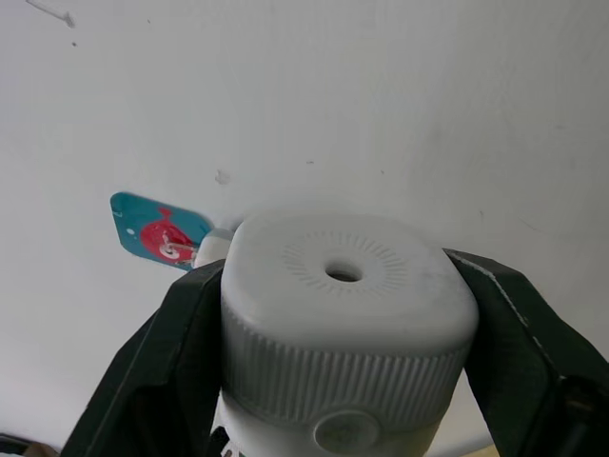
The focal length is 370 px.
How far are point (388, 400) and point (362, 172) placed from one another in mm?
118

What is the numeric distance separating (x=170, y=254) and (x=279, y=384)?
19.3cm

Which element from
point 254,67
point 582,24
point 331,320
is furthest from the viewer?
point 254,67

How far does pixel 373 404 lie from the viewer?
68 millimetres

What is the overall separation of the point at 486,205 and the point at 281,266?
0.393 feet

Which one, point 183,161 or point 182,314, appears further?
point 183,161

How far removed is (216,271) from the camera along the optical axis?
3.24 inches

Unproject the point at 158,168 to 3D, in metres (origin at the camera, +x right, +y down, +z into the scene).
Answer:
(-0.079, -0.031, 0.201)

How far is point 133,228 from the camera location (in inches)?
9.22

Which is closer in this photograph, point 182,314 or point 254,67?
point 182,314

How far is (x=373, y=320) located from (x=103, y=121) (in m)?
0.182

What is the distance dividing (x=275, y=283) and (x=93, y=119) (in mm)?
167

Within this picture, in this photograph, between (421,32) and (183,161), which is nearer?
(421,32)

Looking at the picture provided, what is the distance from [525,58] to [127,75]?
163 mm

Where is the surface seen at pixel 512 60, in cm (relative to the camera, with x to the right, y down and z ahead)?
(7.1, -5.7, 12.5)

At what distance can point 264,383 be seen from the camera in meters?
0.069

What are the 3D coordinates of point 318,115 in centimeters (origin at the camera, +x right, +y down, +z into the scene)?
(0.6, -4.7, 15.8)

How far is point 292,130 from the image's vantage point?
167 mm

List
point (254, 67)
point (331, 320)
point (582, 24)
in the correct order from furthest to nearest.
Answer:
point (254, 67) → point (582, 24) → point (331, 320)

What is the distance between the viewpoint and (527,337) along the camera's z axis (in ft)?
0.203

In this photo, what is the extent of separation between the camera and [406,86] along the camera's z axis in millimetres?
140

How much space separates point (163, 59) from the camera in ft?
0.528

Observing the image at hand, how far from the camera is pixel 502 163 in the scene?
14.9 centimetres
